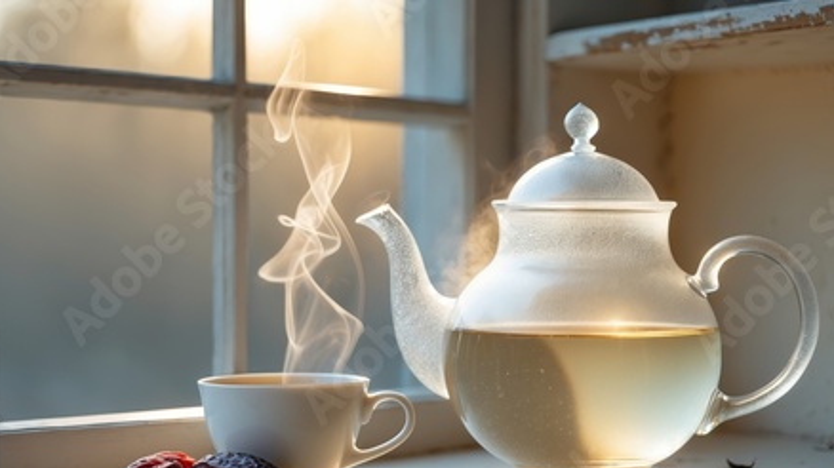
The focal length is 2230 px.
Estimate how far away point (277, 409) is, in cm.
112.2
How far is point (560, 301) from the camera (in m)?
1.154
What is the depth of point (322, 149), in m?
1.307
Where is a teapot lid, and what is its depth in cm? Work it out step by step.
Location: (583, 174)
Edges: (526, 172), (673, 204)
Size in the image = √((673 - 526)² + (204 - 172)²) = 150 px
Actual size ≈ 8.0 cm
Distance from the camera = focal length × actual size / size in the image = 2230 × 8.0 / 150 = 118.9 cm
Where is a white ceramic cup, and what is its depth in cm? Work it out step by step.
Location: (297, 421)
Edges: (204, 411), (410, 432)
Size in the image = √((410 - 204)² + (432 - 411)²) = 207 px
Actual size ≈ 10.5 cm
Distance from the camera = focal length × actual size / size in the image = 2230 × 10.5 / 207 = 113.1 cm
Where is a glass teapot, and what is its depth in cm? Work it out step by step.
Location: (579, 326)
Edges: (393, 284), (804, 368)
Size in the image = √((804 - 393)² + (368 - 284)²) = 419 px
Actual size ≈ 21.8 cm
Distance from the camera = focal length × actual size / size in the image = 2230 × 21.8 / 419 = 116.0 cm
